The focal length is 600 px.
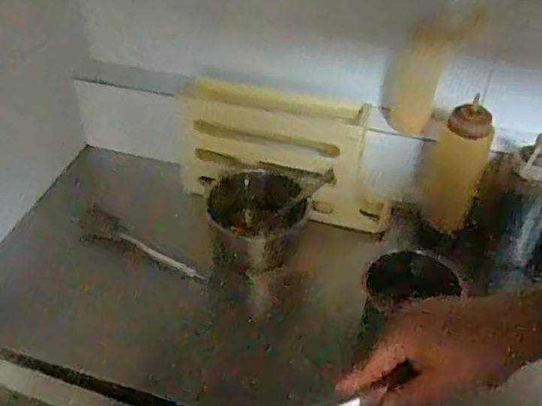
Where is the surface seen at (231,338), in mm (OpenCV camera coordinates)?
(-65, 220, 975)

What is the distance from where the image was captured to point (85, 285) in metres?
0.97

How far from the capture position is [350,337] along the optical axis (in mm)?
970

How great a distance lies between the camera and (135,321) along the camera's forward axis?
971 mm

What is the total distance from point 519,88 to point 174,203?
1.829 ft

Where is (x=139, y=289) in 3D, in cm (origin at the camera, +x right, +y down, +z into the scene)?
(-21.4, 14.0, 96.4)

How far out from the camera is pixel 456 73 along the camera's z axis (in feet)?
2.80

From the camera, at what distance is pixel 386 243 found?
943 mm

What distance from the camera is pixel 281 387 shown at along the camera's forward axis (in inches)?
38.60

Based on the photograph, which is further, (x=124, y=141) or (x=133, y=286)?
(x=124, y=141)

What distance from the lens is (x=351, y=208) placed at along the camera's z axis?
38.61 inches

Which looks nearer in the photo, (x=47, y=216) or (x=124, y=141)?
(x=47, y=216)

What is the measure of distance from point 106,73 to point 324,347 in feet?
1.98

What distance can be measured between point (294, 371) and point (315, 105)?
427 millimetres

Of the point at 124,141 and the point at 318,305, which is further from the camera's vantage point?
the point at 124,141

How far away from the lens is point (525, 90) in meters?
0.86

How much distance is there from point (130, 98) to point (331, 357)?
550mm

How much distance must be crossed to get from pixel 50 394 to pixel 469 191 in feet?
2.27

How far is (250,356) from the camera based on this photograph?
38.33 inches

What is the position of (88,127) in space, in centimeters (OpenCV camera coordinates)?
(-33.9, -14.0, 110.5)

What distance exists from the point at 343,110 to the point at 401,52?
0.12 m
